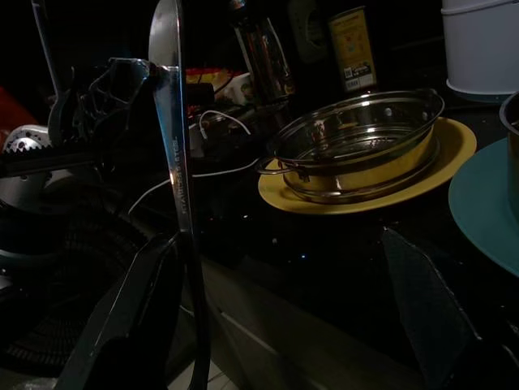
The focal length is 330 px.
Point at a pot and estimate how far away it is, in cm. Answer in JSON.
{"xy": [366, 129], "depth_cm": 36.7}
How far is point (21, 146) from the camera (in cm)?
23.7
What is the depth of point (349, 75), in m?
0.643
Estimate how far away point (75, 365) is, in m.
0.061
